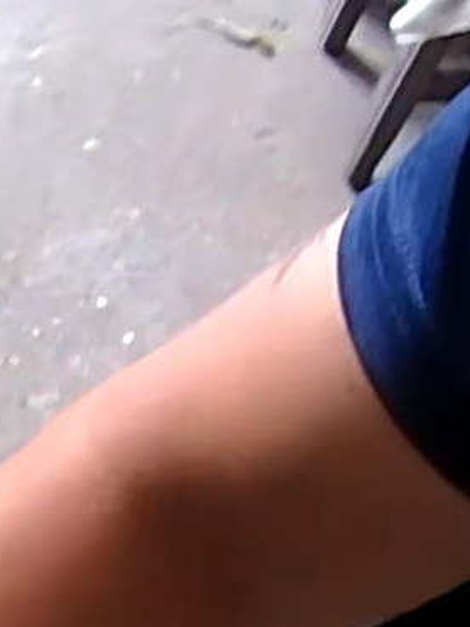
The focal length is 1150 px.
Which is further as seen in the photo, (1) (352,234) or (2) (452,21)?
(2) (452,21)

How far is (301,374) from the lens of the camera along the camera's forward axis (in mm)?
269

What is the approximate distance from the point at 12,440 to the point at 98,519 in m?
0.56

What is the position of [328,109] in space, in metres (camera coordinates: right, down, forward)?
(0.092, -0.203, 1.162)

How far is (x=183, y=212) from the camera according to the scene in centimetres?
101.3

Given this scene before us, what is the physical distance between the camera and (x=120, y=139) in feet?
3.51

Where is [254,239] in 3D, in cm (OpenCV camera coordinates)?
(1.6, -6.5, 101.8)

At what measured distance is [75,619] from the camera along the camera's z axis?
0.893ft

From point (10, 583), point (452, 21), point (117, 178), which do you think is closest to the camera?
point (10, 583)

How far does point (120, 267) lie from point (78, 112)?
0.693 ft

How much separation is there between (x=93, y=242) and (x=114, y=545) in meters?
0.72

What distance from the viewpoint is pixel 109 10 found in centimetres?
125.0

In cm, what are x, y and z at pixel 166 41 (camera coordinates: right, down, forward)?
(-7.3, -28.6, 121.3)

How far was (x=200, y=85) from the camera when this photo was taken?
1168 mm

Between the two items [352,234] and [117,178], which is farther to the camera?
[117,178]

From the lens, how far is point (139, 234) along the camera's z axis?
3.227 feet

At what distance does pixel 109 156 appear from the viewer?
1.05 m

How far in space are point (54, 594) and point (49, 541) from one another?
12 mm

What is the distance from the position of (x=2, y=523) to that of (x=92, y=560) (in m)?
0.03

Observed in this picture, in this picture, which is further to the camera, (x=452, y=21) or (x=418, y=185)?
(x=452, y=21)

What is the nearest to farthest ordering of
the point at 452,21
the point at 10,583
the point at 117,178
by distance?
the point at 10,583, the point at 452,21, the point at 117,178

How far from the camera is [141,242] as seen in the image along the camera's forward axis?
0.98m

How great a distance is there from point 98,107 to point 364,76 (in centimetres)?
30.1
